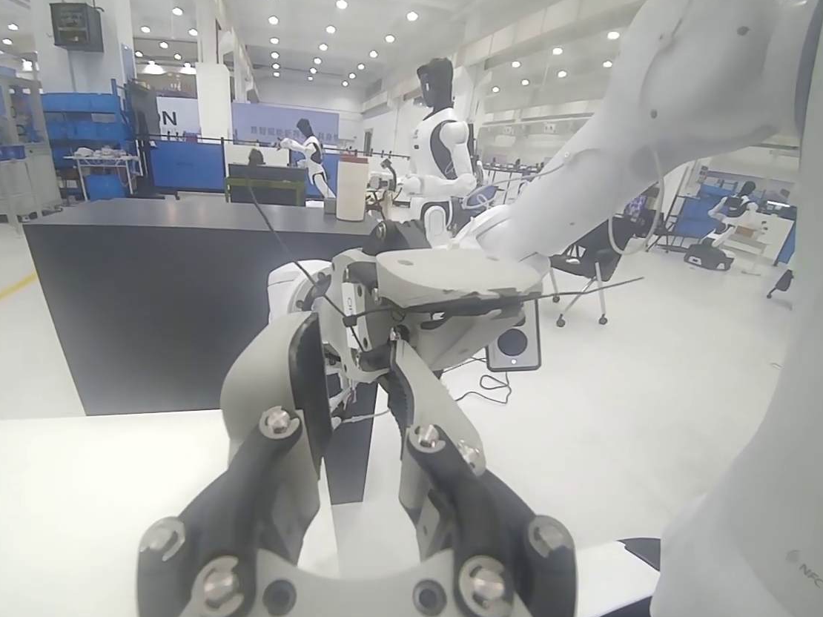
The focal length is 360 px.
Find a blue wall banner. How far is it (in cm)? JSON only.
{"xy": [261, 122], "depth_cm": 600.6}
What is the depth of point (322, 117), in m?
6.002
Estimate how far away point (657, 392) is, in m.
2.120
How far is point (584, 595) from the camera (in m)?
0.707
